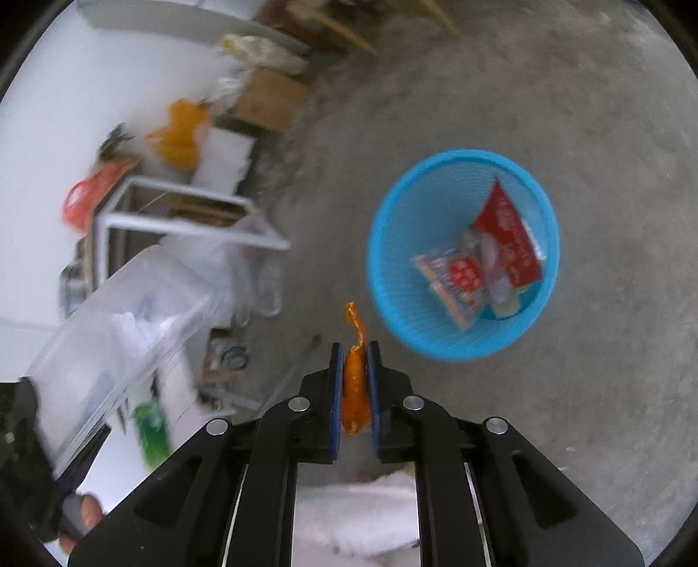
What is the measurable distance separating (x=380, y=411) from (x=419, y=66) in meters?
0.937

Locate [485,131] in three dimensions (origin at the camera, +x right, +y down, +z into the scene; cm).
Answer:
(30.3, -36.0, 48.8)

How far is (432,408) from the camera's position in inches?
3.04

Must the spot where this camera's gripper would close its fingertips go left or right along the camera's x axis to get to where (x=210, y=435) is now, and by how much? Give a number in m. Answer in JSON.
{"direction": "left", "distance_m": 0.044}

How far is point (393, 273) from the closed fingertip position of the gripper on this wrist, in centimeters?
25.5

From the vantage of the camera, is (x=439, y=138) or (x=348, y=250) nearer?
(x=439, y=138)

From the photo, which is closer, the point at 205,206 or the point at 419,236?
the point at 419,236

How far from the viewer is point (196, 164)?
1.232m

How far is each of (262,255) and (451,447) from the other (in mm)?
1120

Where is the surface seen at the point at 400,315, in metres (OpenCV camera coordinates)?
(0.060, 0.033, 0.335)

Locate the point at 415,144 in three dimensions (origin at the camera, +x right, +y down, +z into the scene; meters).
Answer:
(0.163, -0.377, 0.622)

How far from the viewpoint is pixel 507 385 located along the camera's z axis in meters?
0.423

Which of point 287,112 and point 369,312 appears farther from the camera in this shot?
point 287,112

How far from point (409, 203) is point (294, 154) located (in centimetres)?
85.9

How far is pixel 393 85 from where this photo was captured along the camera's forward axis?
687mm

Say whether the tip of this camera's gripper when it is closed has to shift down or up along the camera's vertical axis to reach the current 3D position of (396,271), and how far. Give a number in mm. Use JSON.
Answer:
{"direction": "up", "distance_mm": 61}

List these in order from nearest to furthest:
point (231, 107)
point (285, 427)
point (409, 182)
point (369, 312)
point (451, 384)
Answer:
point (285, 427) < point (409, 182) < point (451, 384) < point (369, 312) < point (231, 107)

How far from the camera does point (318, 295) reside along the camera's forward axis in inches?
32.06

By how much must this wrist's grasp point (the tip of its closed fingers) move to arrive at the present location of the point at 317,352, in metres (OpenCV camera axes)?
(-0.106, 0.155, 0.663)

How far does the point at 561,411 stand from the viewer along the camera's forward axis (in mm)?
339

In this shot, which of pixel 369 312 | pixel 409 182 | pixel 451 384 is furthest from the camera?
pixel 369 312

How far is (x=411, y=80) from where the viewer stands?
63.8 cm

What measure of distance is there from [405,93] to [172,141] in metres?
1.356

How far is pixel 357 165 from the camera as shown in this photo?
0.758 m

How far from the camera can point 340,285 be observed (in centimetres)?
75.4

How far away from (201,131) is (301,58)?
71.2 cm

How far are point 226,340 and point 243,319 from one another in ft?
0.415
